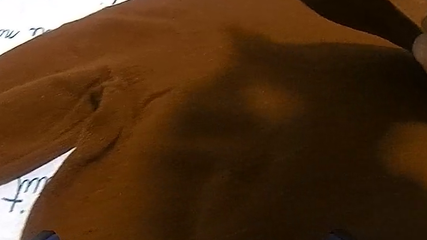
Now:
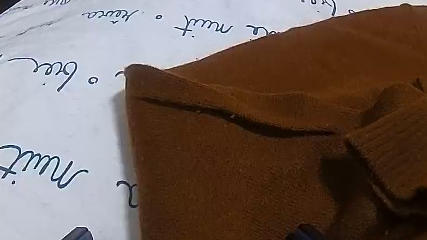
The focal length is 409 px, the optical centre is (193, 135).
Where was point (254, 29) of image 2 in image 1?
[34, 30]
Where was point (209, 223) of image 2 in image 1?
out of view
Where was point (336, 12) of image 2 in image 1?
[116, 1]
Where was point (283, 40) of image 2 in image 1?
[50, 36]
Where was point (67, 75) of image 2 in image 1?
out of view
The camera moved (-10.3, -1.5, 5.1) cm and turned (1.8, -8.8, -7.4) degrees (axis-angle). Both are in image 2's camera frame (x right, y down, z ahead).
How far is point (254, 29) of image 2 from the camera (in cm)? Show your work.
Match in image 1: (34, 30)
Lens distortion: too large to triangulate
Depth ~ 25.3 cm
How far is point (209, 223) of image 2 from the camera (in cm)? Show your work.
Match in image 1: out of view, so can't triangulate
Depth ~ 13.6 cm
